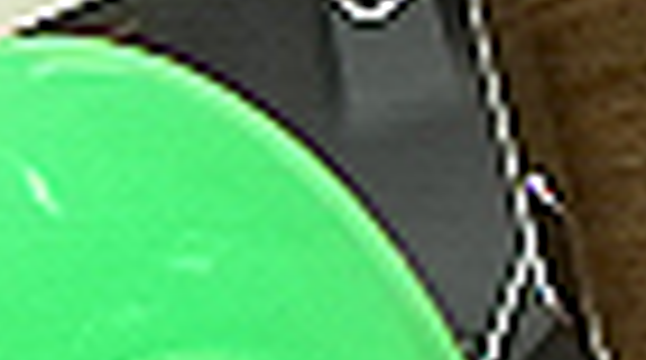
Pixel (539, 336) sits 45.2 centimeters from the camera.
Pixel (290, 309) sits 16.4 centimeters from the camera.
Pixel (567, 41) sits 81.4 centimeters from the camera.
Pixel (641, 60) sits 78.5 centimeters from the camera.
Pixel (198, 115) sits 15.3 centimeters from the camera.
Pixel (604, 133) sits 77.4 centimeters from the camera.
